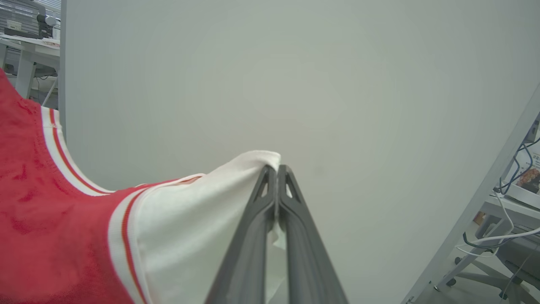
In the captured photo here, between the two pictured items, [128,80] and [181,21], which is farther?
[128,80]

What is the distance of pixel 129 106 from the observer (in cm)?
59.2

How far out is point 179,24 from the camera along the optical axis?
1.639 ft

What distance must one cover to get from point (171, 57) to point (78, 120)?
0.42 m

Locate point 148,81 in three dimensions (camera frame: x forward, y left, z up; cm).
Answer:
(55.8, 33.0, 18.9)

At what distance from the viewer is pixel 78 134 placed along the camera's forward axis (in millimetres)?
670

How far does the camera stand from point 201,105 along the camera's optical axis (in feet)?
1.77

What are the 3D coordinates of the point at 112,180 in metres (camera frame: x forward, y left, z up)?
(0.683, 0.525, -0.100)

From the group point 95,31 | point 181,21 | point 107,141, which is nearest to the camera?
point 181,21

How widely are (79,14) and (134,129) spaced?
0.36m

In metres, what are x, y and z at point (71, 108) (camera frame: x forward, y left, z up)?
(0.649, 0.642, 0.139)

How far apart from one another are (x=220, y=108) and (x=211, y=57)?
12.2 cm

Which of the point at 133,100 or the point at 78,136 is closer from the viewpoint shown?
the point at 133,100

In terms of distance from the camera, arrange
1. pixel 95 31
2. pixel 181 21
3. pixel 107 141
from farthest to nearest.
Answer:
1. pixel 107 141
2. pixel 95 31
3. pixel 181 21

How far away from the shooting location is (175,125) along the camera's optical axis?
57.3 cm

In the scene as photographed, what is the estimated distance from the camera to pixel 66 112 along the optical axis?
0.66 meters

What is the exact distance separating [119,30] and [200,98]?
0.971 feet

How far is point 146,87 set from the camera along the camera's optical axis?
564 mm

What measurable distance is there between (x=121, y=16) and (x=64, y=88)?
0.33m

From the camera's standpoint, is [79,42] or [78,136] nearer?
[79,42]

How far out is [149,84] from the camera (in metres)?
0.56

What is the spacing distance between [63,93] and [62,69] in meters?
0.08

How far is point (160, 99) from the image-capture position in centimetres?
56.3
